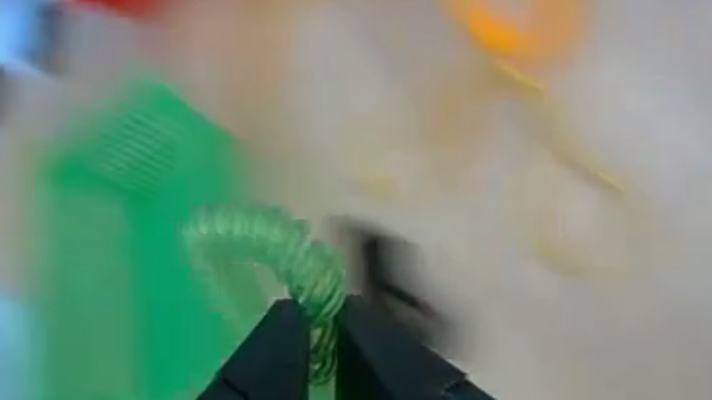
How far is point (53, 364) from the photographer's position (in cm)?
29.2

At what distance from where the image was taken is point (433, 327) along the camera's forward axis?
9.51 inches

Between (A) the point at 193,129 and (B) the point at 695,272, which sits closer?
(B) the point at 695,272

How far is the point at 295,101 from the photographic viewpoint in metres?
0.300

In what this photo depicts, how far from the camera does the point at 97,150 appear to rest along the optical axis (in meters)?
0.325

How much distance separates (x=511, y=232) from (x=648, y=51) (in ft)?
0.240

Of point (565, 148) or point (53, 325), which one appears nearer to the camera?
point (565, 148)

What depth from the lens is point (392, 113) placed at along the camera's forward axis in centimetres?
27.0

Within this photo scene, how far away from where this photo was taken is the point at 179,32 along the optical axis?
0.356 meters

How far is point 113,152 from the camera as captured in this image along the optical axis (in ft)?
1.076

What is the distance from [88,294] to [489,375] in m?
0.212

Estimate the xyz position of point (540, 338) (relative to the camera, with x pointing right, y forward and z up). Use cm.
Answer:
(6.1, 22.2, -4.7)

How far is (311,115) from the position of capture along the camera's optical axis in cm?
29.3

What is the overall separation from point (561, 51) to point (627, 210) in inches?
2.44

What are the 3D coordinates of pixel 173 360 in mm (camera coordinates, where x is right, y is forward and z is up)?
(-92, 305, -81)

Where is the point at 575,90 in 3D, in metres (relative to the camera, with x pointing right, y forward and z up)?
(0.074, 0.233, 0.038)

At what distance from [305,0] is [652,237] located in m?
0.187

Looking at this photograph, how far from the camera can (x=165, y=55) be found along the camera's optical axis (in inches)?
14.11

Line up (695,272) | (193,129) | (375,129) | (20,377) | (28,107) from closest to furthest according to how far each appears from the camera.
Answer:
(695,272) < (375,129) < (193,129) < (20,377) < (28,107)

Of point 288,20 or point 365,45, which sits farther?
point 288,20

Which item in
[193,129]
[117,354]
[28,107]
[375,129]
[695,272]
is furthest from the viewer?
[28,107]

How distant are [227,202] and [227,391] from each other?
246 millimetres

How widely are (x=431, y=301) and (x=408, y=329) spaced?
0.014 metres
